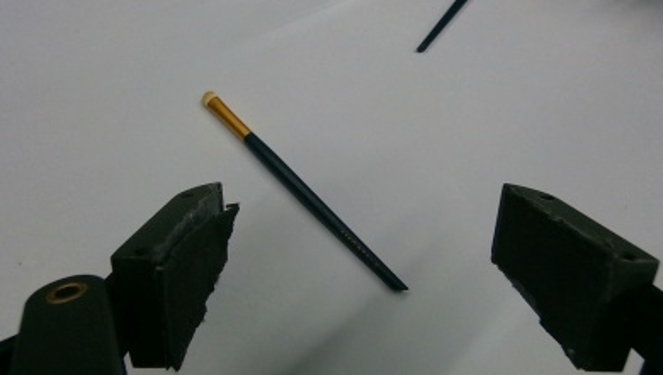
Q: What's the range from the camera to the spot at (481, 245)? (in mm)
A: 176 millimeters.
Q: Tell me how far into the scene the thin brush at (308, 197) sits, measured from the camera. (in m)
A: 0.179 meters.
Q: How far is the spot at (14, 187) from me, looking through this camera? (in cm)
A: 17.3 centimeters.
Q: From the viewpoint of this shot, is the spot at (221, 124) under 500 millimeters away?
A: Yes.
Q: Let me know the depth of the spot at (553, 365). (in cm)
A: 14.8 centimeters.
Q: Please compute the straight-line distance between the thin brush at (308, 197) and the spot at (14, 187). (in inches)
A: 5.5 inches.
